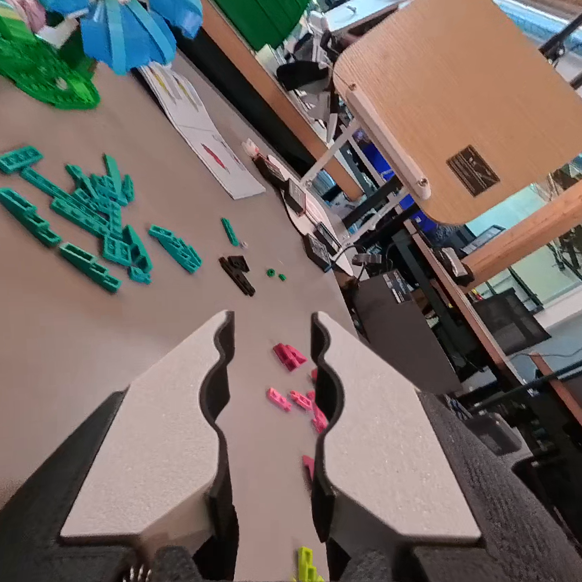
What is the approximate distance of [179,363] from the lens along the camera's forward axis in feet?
0.335

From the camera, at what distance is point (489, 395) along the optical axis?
1.892 m

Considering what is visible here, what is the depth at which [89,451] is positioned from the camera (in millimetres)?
72

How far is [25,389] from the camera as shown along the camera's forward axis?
0.136 meters

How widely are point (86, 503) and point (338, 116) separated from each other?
96.7 centimetres

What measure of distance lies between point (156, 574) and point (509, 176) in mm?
636

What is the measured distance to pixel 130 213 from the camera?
26.6cm

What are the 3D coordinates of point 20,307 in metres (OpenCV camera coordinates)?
(-0.114, 0.008, 0.157)

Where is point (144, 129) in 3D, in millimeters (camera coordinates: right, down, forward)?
(-134, -143, 370)

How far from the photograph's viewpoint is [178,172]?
372 millimetres

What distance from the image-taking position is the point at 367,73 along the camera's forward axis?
0.652 metres

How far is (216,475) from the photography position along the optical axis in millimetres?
68

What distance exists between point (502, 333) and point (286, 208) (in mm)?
2270

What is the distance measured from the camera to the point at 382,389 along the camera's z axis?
0.308 ft

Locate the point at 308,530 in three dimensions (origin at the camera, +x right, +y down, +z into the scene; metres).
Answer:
(0.010, 0.139, 0.203)
